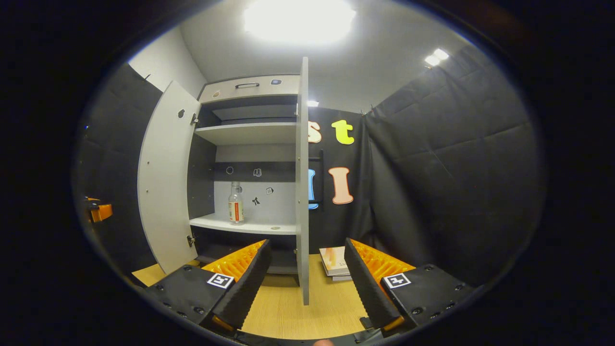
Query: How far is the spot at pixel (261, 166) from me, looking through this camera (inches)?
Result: 32.6 inches.
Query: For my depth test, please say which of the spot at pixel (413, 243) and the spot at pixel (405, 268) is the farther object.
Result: The spot at pixel (413, 243).
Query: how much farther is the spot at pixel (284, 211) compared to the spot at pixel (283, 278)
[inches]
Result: 9.4 inches.
